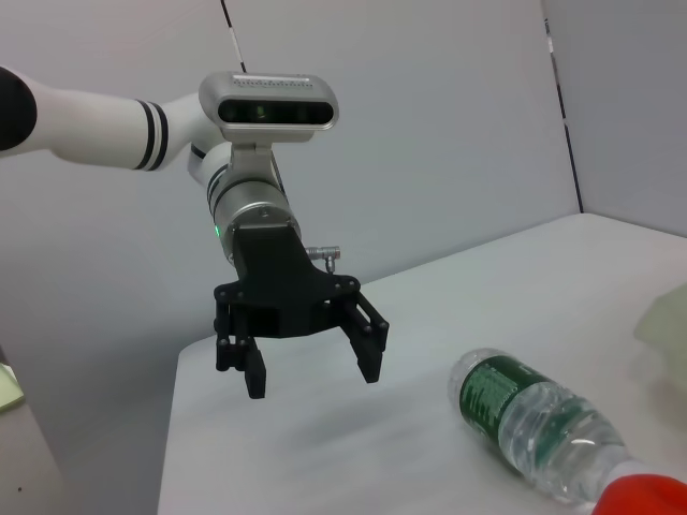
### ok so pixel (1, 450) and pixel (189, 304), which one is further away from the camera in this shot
Pixel (1, 450) is further.

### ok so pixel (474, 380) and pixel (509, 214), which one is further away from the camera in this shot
Pixel (509, 214) is further.

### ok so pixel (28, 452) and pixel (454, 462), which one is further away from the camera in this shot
Pixel (28, 452) is further.

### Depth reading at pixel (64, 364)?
About 86.7cm from the camera.

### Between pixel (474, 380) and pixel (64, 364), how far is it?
Approximately 62.2cm.

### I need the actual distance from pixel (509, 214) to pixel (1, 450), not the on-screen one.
Straight line: 102.9cm.

